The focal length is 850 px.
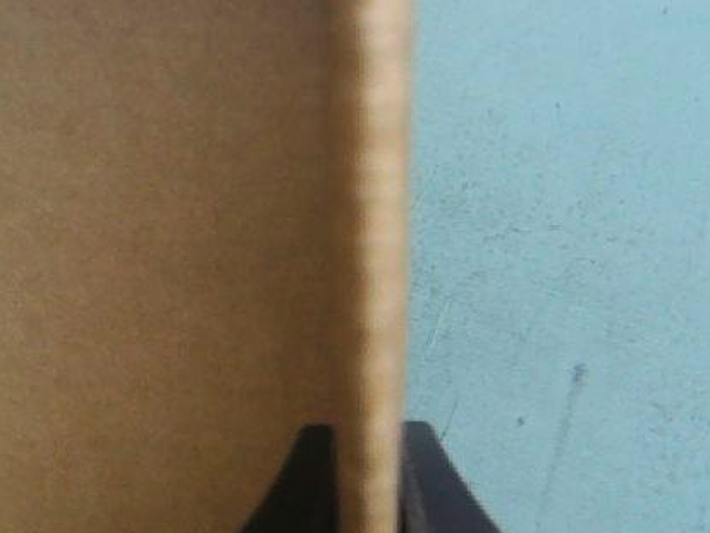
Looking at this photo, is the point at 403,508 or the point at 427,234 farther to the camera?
the point at 427,234

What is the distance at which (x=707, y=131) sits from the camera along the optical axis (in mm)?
453

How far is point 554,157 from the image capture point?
17.61 inches

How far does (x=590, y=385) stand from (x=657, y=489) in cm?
5.5

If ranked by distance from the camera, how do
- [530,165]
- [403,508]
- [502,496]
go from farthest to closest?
[530,165]
[502,496]
[403,508]

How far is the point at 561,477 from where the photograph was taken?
40.0 cm

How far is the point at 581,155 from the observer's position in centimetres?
44.8

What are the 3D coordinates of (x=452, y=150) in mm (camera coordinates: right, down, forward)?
(52, -61, 447)

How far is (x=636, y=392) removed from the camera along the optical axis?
41.2 centimetres

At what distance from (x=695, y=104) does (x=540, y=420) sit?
0.193 m

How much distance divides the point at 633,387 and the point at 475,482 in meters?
0.090

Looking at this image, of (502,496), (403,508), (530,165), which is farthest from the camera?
(530,165)

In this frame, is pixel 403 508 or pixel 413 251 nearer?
pixel 403 508

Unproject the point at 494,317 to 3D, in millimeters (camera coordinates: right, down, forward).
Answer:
(69, 25, 422)

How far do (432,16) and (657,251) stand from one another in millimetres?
175

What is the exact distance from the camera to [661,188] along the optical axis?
443 mm

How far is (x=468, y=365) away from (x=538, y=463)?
0.056 m

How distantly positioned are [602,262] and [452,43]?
0.144 metres

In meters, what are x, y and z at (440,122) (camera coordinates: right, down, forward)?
(0.046, -0.076, 0.452)

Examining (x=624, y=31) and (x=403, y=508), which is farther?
(x=624, y=31)

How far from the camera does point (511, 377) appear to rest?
413 millimetres

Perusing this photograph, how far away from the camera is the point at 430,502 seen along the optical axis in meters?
0.096

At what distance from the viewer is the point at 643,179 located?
445 millimetres
